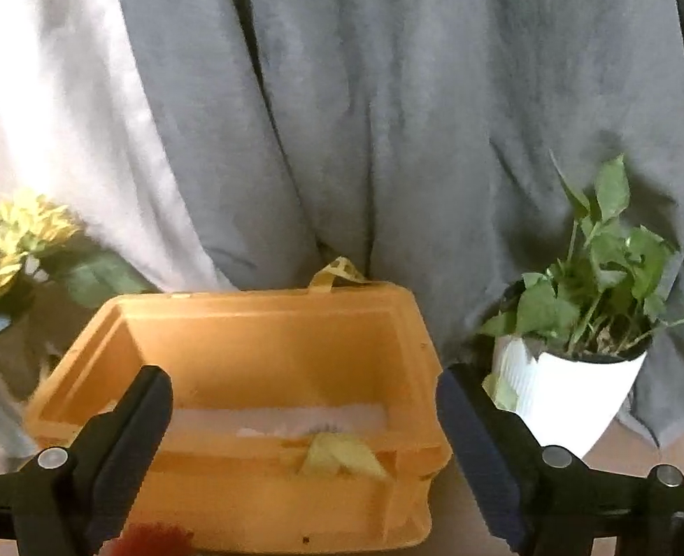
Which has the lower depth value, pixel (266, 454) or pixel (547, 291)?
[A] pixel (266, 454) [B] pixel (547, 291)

A

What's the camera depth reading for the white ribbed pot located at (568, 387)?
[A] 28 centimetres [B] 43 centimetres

A

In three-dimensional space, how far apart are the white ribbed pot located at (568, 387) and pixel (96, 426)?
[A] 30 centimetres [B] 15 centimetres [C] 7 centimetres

A

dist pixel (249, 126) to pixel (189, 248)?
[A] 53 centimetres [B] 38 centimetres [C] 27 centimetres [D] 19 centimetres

D

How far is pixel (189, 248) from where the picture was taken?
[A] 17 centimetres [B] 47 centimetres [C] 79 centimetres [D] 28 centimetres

B

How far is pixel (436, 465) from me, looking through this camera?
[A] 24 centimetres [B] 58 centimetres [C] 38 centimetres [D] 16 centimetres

A

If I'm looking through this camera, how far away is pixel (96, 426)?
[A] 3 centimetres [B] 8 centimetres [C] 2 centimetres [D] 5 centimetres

B

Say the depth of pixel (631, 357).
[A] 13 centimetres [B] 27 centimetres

B

